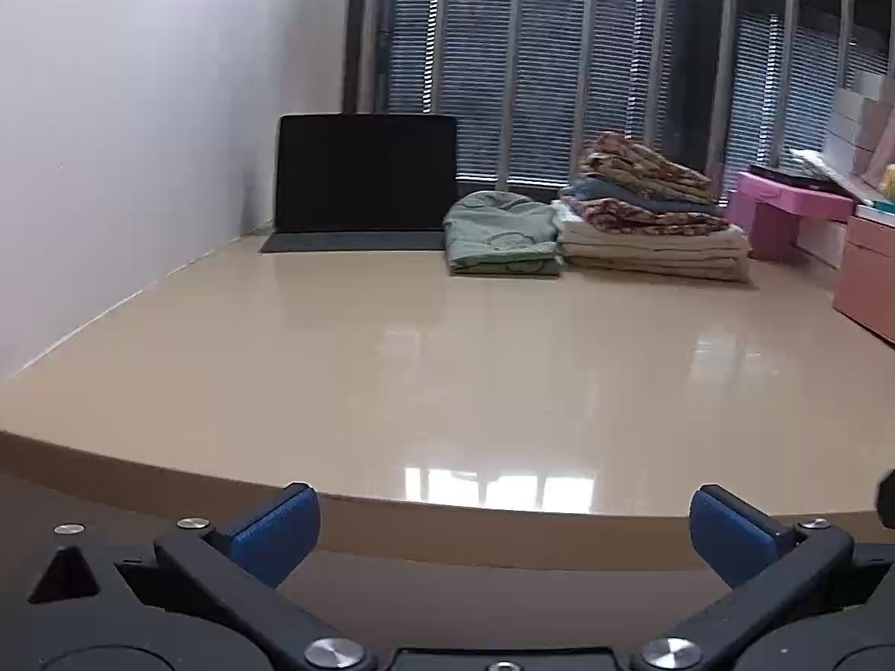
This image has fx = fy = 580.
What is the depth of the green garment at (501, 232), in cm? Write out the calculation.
True size ≈ 14.8 cm
Endpoints: (445, 231), (556, 234)
Size in the image = sqrt((556 - 445)^2 + (234 - 231)^2) = 111 px
Depth = focal length * true size / size in the image = 580 * 14.8 / 111 = 77.3 cm
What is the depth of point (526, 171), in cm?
107.0
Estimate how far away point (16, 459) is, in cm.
29.6
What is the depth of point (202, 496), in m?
0.296
